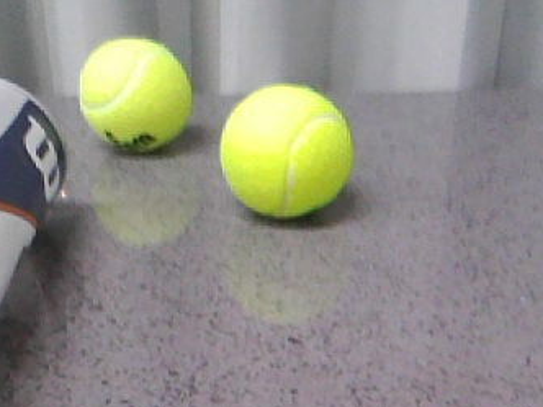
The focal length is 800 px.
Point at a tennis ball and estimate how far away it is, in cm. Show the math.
Position in the image: (138, 95)
Endpoints: (135, 38), (135, 151)
Span in pixels = 151 - 38 = 113 px
Real span ≈ 6.8 cm
Depth = focal length * real span / span in pixels = 800 * 6.8 / 113 = 48.1 cm
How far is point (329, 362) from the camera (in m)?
0.311
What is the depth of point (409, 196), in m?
0.456
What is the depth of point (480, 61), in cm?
66.2
